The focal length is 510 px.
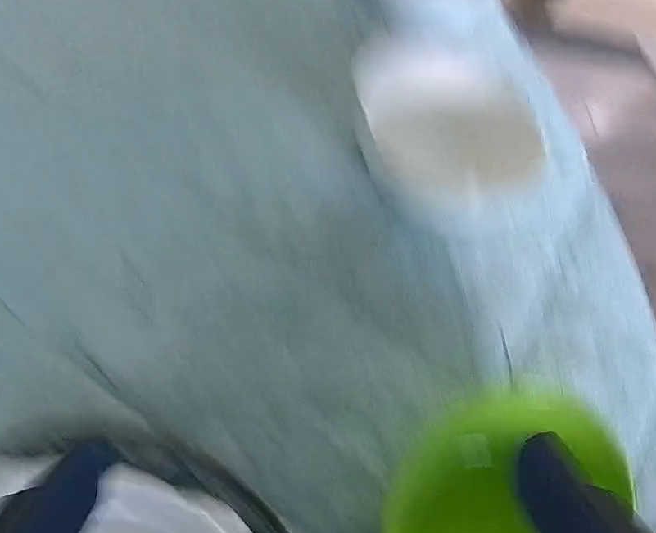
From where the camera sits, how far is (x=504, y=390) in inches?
9.69

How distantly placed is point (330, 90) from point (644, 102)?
1331 mm

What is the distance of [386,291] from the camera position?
25.3cm

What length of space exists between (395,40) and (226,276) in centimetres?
21.0

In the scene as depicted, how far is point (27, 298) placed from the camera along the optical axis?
0.21m

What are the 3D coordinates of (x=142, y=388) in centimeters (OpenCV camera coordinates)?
(-8.2, 5.4, 21.0)

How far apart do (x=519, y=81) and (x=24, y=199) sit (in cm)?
33.8

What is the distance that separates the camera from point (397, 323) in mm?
248

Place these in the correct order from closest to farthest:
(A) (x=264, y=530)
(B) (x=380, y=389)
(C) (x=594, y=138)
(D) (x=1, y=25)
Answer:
(A) (x=264, y=530) < (B) (x=380, y=389) < (D) (x=1, y=25) < (C) (x=594, y=138)

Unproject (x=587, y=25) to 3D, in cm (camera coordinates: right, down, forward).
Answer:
(79.0, -73.4, 125.7)

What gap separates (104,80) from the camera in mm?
267

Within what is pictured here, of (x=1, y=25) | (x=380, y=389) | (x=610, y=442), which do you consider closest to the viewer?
(x=610, y=442)

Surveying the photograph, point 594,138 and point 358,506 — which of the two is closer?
point 358,506

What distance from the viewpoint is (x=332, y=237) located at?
257mm

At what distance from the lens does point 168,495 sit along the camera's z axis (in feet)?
0.60

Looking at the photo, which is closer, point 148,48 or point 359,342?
point 359,342

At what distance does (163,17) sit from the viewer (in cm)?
29.4

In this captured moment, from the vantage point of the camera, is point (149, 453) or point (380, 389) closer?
point (149, 453)

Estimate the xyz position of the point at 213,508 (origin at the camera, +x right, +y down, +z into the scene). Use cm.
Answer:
(-4.8, 10.2, 19.1)

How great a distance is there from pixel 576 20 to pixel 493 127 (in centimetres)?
135.1

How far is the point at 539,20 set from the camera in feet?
3.49

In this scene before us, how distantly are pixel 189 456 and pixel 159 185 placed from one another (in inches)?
5.35

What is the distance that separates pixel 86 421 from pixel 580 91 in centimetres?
128.5
